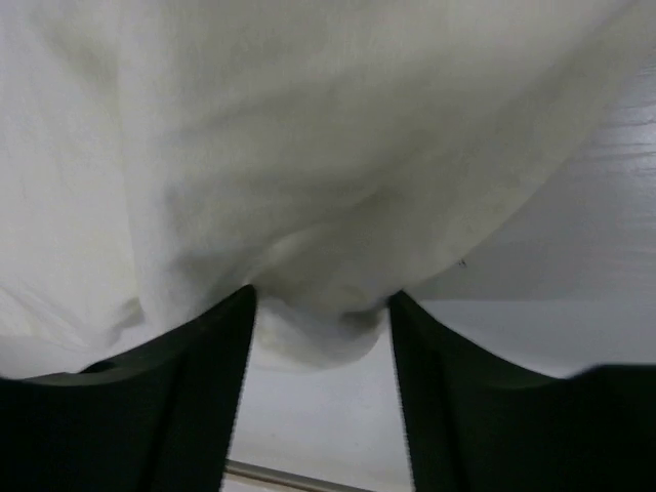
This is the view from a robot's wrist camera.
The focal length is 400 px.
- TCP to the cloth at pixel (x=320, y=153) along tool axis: 0.8 cm.
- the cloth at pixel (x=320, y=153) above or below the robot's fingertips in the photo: Above.
